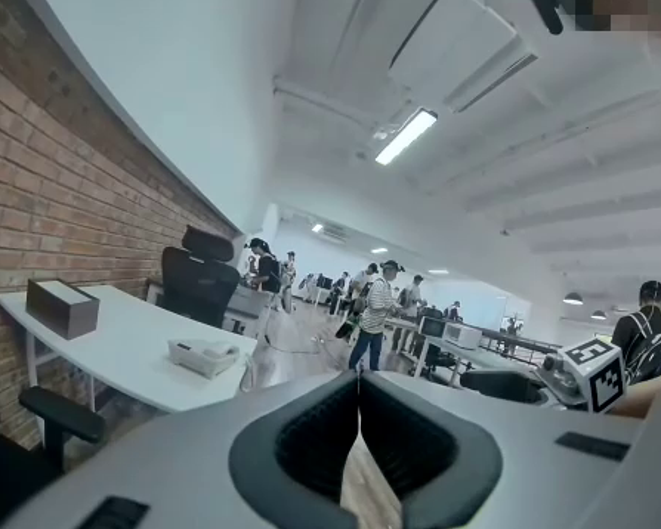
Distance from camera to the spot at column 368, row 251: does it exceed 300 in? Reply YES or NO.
NO.
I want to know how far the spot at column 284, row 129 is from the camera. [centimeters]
~322.6 cm.
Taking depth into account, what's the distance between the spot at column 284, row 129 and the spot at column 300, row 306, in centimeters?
~364.7 cm.
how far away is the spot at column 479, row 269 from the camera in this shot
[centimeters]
~421.1 cm.
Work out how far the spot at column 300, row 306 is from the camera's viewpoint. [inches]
~201.6 in.
